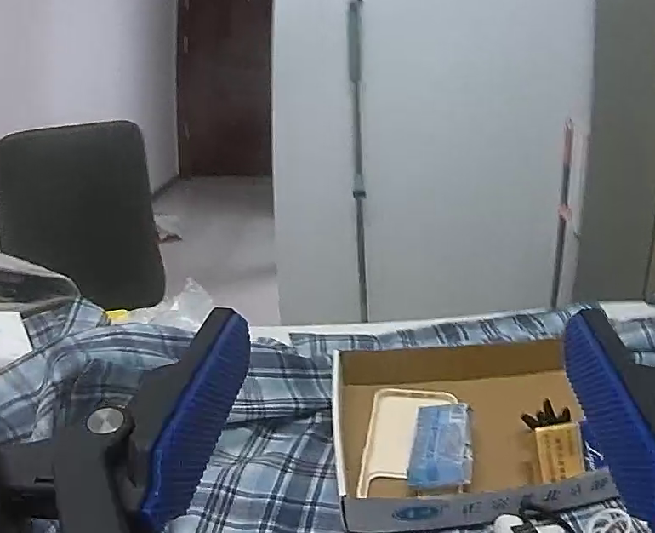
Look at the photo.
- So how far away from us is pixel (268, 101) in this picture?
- 13.0 feet
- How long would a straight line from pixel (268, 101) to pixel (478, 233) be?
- 9.4 feet
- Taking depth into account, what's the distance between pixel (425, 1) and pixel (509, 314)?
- 3.5 feet
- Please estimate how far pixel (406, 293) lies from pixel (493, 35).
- 2.7 feet
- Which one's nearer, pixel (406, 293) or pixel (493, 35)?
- pixel (493, 35)
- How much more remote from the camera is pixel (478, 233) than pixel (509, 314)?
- 3.1 feet
